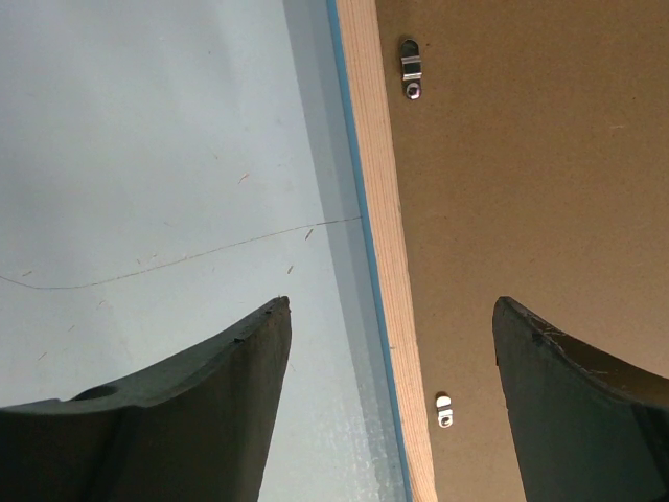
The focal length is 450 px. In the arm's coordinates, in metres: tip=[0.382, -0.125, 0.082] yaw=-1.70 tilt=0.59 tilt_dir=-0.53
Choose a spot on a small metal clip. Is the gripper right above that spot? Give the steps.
Small metal clip: at (412, 65)
Going straight down, the gripper lands at: (353, 242)
Error right in the image ≈ 0.025 m
Error up in the image ≈ 0.079 m
Image right, in the arm's axes = (cos(yaw), sin(yaw)) = (cos(-1.70), sin(-1.70)) = (-0.129, -0.992)
Image up, in the arm's axes = (-sin(yaw), cos(yaw)) = (0.992, -0.129)
Move = error right × image right + error up × image up = 0.025 × (-0.129, -0.992) + 0.079 × (0.992, -0.129) = (0.075, -0.035) m
New position = tip + move = (0.382, -0.125) + (0.075, -0.035) = (0.457, -0.160) m
Length of the move = √(0.075² + (-0.035)²) = 0.083 m
Lined up (within 0.02 m)? 0.083 ≥ 0.02, so no
